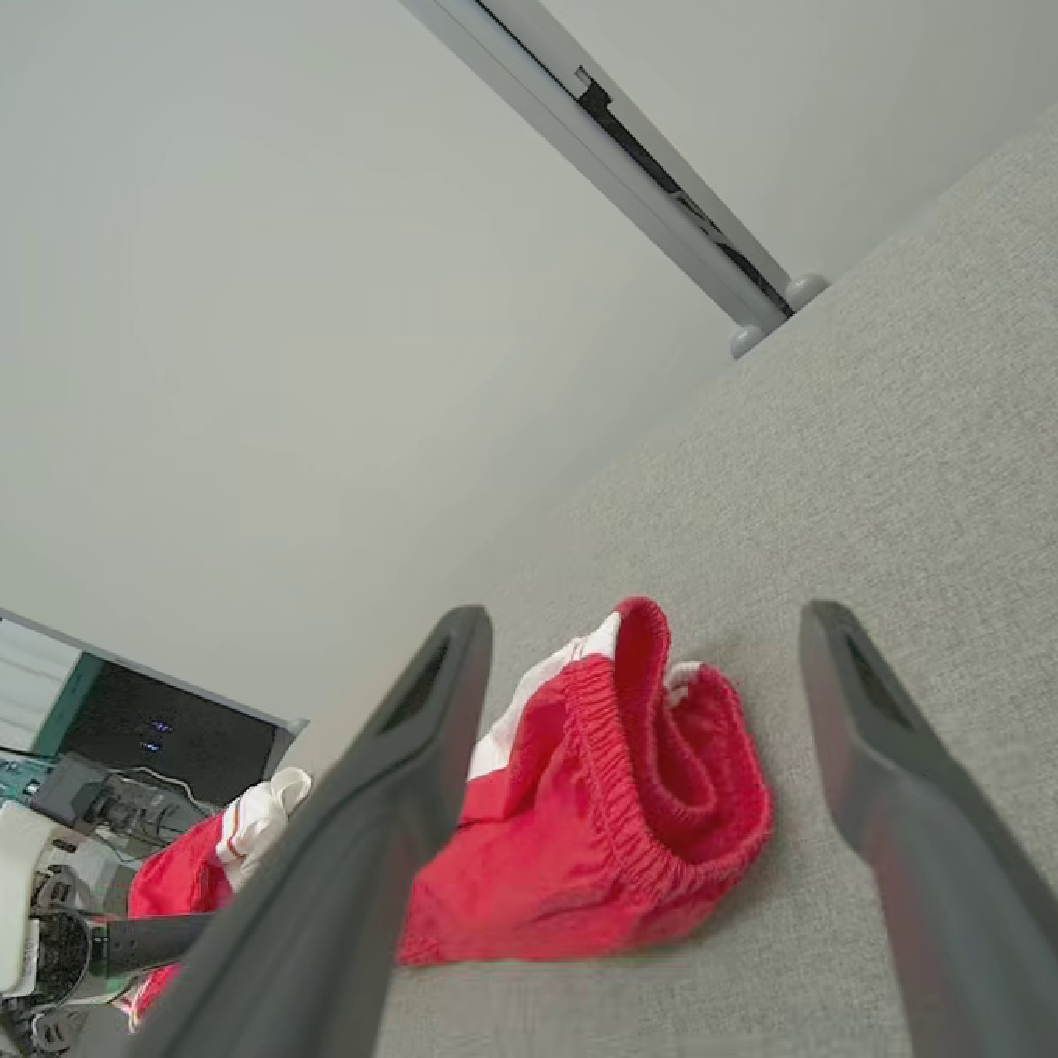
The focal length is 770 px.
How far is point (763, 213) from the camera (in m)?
0.666
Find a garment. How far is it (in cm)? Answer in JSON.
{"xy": [607, 825], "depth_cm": 23.2}
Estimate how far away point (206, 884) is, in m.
0.537
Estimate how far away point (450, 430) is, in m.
0.808
